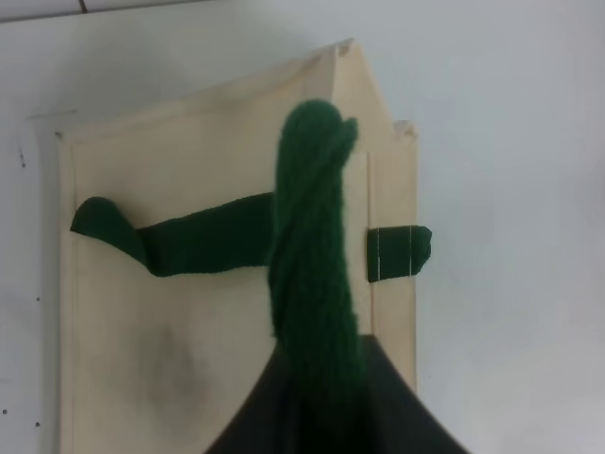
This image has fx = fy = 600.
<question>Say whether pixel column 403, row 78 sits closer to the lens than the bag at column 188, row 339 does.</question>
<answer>no</answer>
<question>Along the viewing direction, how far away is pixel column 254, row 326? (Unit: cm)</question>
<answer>42.1 centimetres</answer>
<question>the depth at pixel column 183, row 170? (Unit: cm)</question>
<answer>43.6 centimetres</answer>
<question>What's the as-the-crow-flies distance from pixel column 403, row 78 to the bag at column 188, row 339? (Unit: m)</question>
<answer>0.270 metres</answer>
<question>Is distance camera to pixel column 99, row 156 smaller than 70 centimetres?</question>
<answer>yes</answer>
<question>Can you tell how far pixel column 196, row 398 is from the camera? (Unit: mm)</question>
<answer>420 millimetres</answer>
